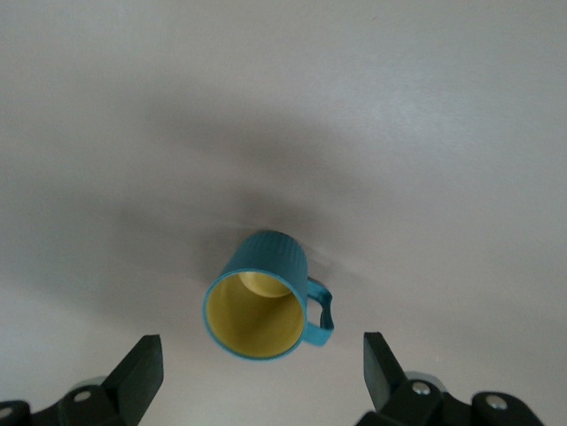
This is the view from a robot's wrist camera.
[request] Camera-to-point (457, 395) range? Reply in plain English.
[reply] I'd estimate 37.3cm.
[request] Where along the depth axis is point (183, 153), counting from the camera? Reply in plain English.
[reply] 33.1cm from the camera.
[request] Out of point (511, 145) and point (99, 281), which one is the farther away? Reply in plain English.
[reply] Point (99, 281) is deeper.
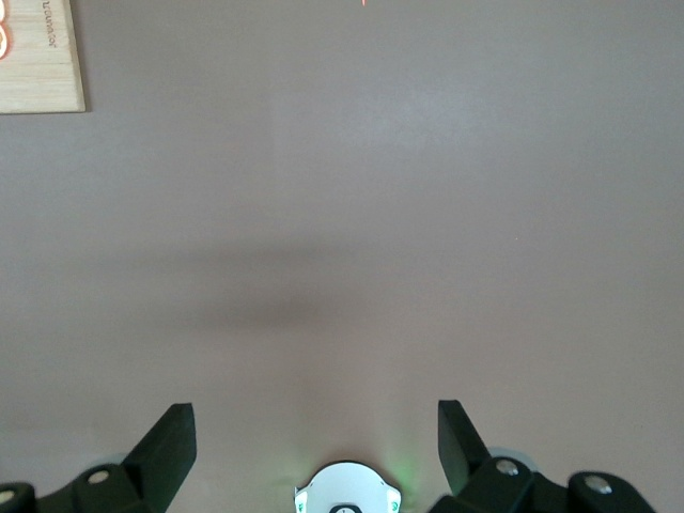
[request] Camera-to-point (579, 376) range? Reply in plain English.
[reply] I'd estimate 68.5cm.
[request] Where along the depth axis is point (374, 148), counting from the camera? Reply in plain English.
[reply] 61.7cm from the camera.
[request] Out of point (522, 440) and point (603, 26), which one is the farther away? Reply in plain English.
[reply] Point (522, 440) is deeper.
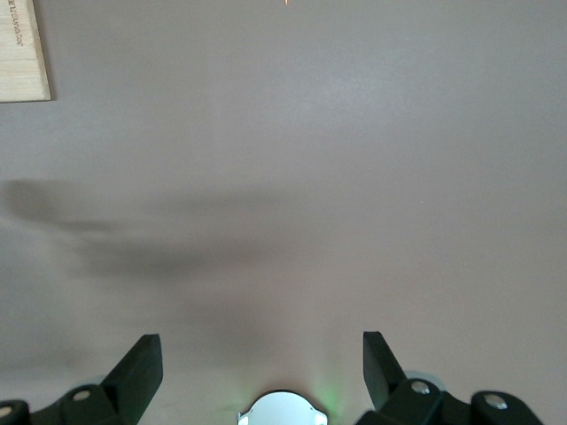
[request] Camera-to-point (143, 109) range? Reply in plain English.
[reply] I'd estimate 59.6cm.
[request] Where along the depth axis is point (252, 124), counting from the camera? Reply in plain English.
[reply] 59.8cm from the camera.
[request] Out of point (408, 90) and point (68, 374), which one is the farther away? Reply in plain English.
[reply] Point (68, 374) is deeper.
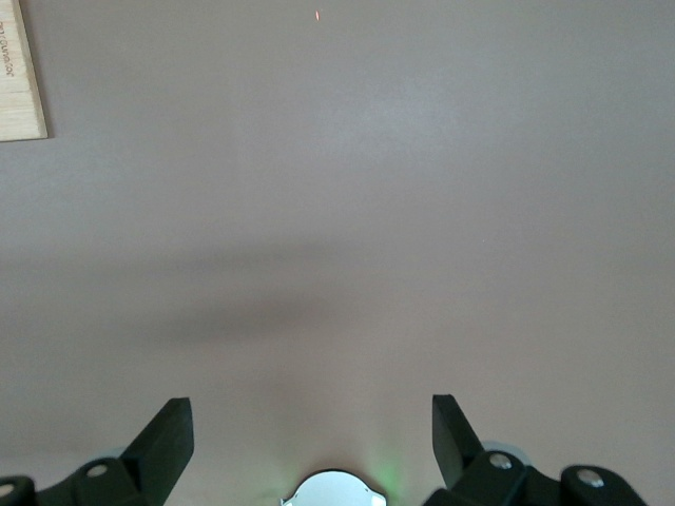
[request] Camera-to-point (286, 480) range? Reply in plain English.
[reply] I'd estimate 72.2cm.
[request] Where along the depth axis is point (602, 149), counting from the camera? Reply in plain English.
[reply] 61.2cm from the camera.
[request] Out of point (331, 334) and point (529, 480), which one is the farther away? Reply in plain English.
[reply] Point (331, 334) is deeper.
